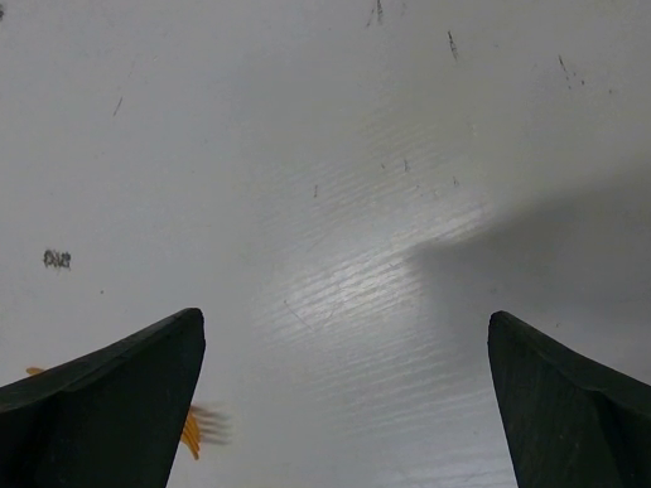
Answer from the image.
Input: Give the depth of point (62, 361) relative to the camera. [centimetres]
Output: 34.6 centimetres
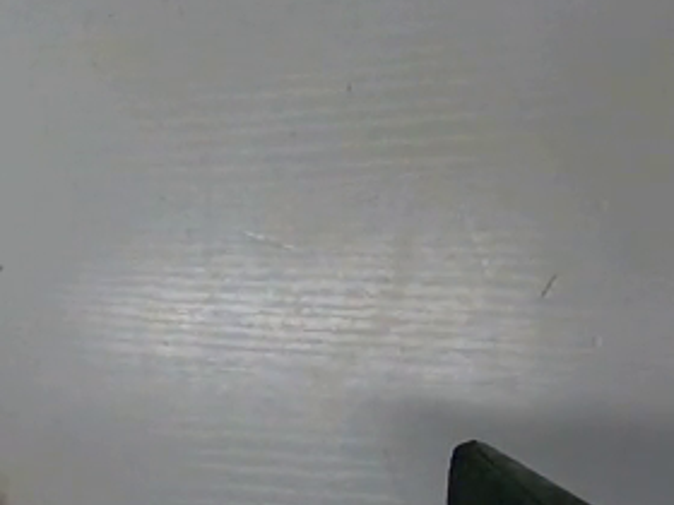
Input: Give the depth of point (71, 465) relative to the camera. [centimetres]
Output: 27.8 centimetres
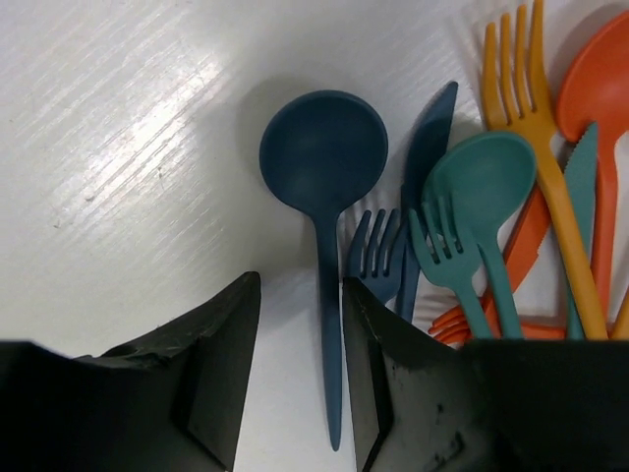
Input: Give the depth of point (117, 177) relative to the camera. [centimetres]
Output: 12.8 centimetres
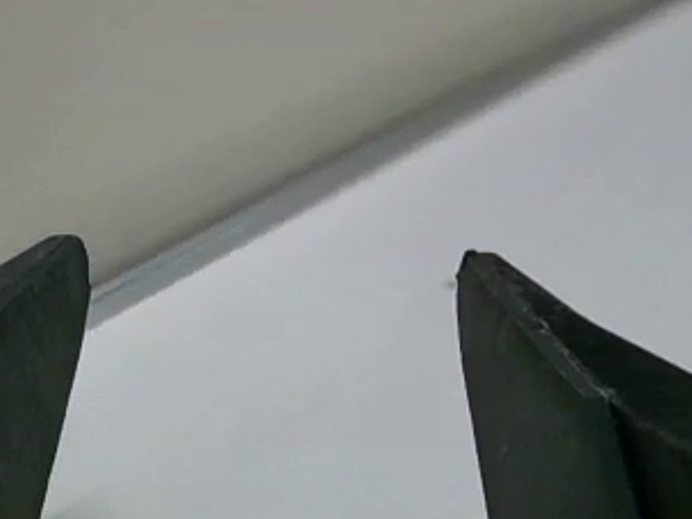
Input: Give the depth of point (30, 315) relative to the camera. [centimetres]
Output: 12.1 centimetres
